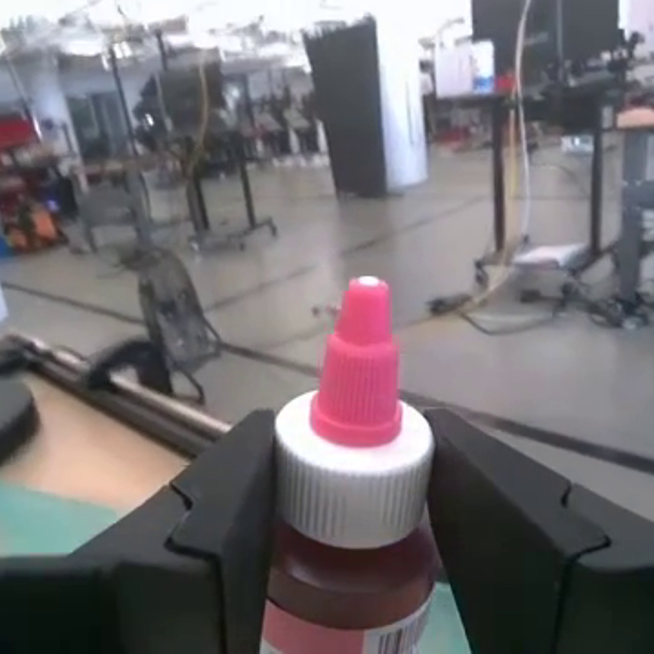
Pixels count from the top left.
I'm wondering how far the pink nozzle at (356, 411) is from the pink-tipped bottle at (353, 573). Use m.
0.025 m.
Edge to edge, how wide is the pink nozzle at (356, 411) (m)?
0.011 m.
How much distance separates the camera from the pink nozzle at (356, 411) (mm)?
88 mm.
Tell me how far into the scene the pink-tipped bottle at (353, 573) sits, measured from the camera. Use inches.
3.6 in.
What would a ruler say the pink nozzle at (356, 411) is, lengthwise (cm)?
2.5 cm.
